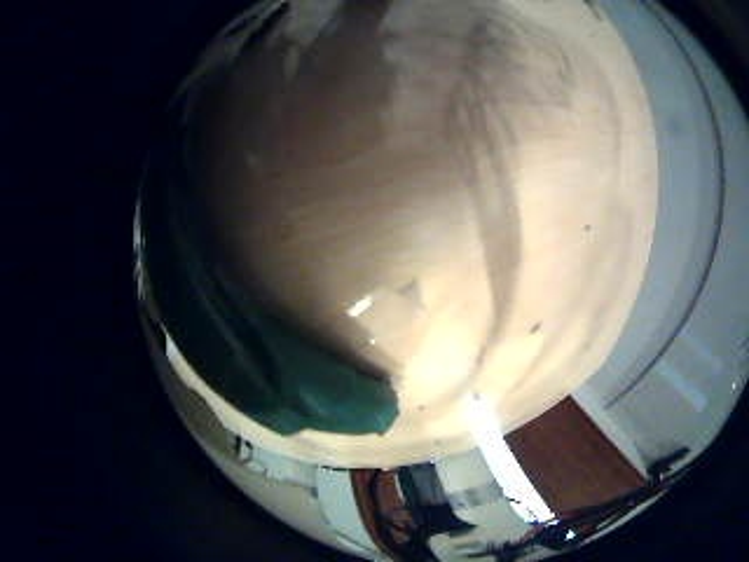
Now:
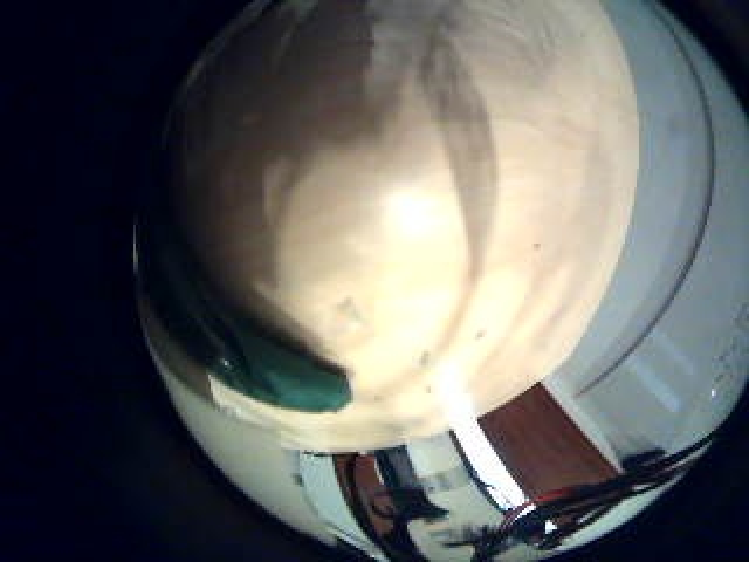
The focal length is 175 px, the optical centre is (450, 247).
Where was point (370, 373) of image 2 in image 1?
[419, 379]
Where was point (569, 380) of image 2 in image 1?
[602, 390]
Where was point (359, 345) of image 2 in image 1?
[413, 343]
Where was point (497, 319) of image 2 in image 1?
[551, 311]
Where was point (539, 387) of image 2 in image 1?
[571, 400]
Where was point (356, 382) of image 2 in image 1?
[403, 390]
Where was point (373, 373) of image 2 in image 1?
[422, 379]
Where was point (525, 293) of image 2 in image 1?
[576, 281]
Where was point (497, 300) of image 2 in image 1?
[552, 289]
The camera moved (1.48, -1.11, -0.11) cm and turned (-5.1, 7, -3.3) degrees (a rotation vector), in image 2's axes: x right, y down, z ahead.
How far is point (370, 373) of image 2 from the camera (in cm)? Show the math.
In image 1: (419, 379)
Lens distortion: too large to triangulate
Depth by eye: about 7.3 cm
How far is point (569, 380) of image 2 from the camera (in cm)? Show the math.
In image 1: (602, 390)
Lens distortion: too large to triangulate
Depth by eye: about 91.4 cm
